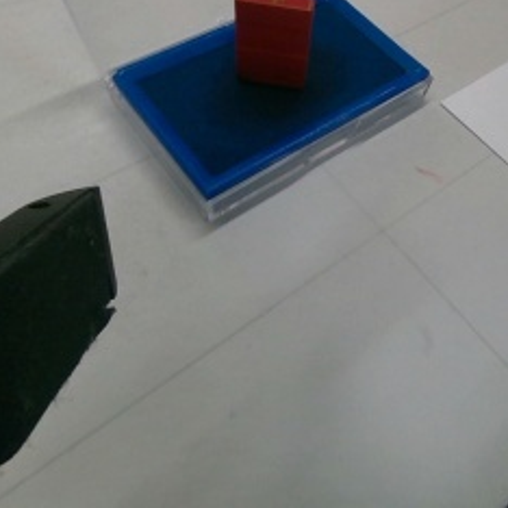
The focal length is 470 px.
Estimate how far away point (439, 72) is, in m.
0.262
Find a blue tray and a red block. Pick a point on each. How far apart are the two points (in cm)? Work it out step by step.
Blue tray: pixel (231, 124), depth ≈ 21.3 cm
Red block: pixel (272, 11), depth ≈ 19.7 cm
Difference across the image ≈ 4.8 cm
Depth difference = 21.3 - 19.7 = 1.6 cm
Distance = √(difference across the image² + depth difference²) = √(4.8² + 1.6²) = 5.1 cm
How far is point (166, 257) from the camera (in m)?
0.194
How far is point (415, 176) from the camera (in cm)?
22.6
